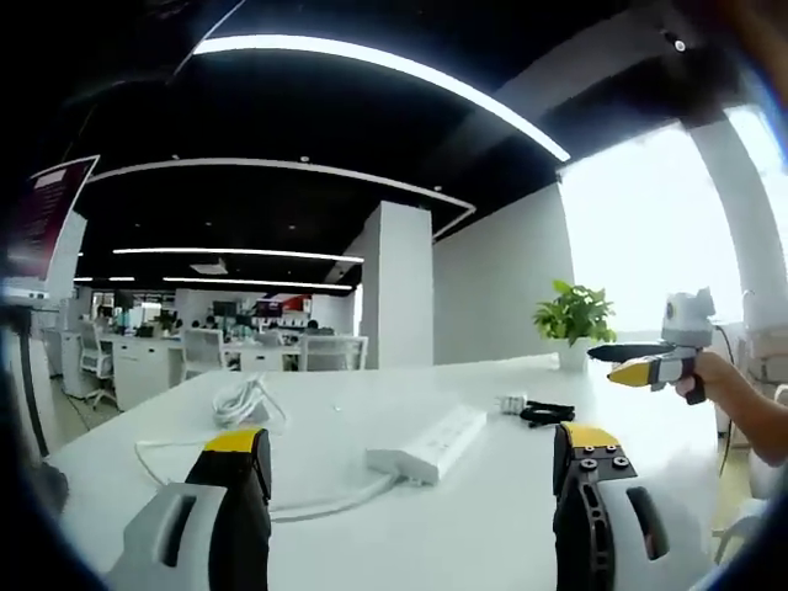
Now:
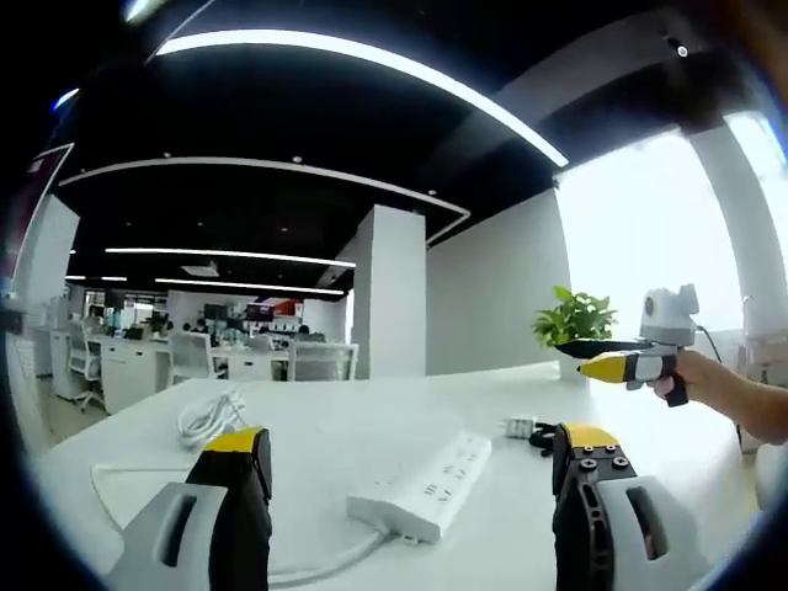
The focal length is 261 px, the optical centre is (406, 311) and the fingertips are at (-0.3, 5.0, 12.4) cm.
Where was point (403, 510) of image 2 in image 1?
[410, 455]
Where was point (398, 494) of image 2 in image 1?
[406, 445]
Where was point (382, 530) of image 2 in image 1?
[393, 472]
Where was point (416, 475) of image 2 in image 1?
[421, 434]
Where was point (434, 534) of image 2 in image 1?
[433, 475]
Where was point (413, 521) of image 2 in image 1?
[417, 464]
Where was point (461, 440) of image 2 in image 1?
[460, 411]
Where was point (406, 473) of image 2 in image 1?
[413, 432]
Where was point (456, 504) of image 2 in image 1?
[453, 453]
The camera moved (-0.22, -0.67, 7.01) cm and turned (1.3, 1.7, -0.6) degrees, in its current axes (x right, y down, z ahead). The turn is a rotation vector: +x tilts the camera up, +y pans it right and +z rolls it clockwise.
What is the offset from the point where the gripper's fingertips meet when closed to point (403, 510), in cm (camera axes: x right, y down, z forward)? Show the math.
In image 1: (410, 455)
Lens distortion: too large to triangulate
Estimated depth ≈ 16.3 cm
Right of the camera ≈ -0.2 cm
Down from the camera ≈ 15.7 cm
From the fingertips = (right, down, depth) - fingertips = (-0.2, 15.7, 16.3) - (-0.3, 5.0, 12.4) = (0.1, 10.7, 3.9) cm
Between the fingers? no
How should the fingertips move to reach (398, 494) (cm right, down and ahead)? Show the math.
In image 1: (406, 445)
Lens distortion: too large to triangulate
Estimated depth ≈ 18.6 cm
Right of the camera ≈ -0.6 cm
Down from the camera ≈ 15.8 cm
From the fingertips = (right, down, depth) - fingertips = (-0.6, 15.8, 18.6) - (-0.3, 5.0, 12.4) = (-0.3, 10.8, 6.2) cm
Between the fingers? no
